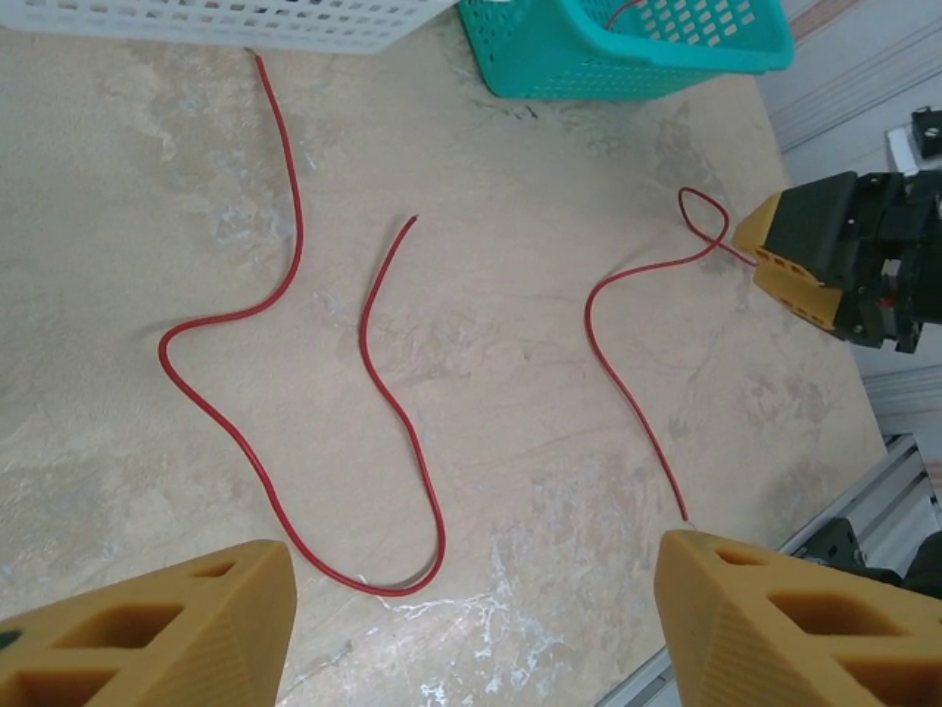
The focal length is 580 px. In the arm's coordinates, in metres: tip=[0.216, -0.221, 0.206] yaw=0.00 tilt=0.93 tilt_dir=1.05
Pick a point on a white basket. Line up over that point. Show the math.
White basket: at (318, 25)
Going straight down, the gripper lands at: (222, 543)
Error right in the picture ≈ 0.002 m
Error up in the picture ≈ 0.243 m
Picture right, in the arm's axes = (cos(yaw), sin(yaw)) = (cos(0.00), sin(0.00)) = (1.000, 0.000)
Picture up, in the arm's axes = (-sin(yaw), cos(yaw)) = (0.000, 1.000)
Move = error right × picture right + error up × picture up = 0.002 × (1.000, 0.000) + 0.243 × (0.000, 1.000) = (0.002, 0.243) m
Target = tip + move = (0.216, -0.221) + (0.002, 0.243) = (0.218, 0.022) m
Length of the move = √(0.002² + 0.243²) = 0.243 m
Lined up before moving (within 0.02 m)? 0.243 ≥ 0.02, so no
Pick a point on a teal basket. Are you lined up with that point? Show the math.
Teal basket: at (537, 47)
Going straight down, the gripper lands at: (222, 543)
Error right in the picture ≈ 0.123 m
Error up in the picture ≈ 0.277 m
Picture right, in the arm's axes = (cos(yaw), sin(yaw)) = (cos(0.00), sin(0.00)) = (1.000, 0.000)
Picture up, in the arm's axes = (-sin(yaw), cos(yaw)) = (0.000, 1.000)
Move = error right × picture right + error up × picture up = 0.123 × (1.000, 0.000) + 0.277 × (0.000, 1.000) = (0.123, 0.277) m
Target = tip + move = (0.216, -0.221) + (0.123, 0.277) = (0.339, 0.056) m
Length of the move = √(0.123² + 0.277²) = 0.303 m
Lined up (within 0.02 m)? 0.303 ≥ 0.02, so no
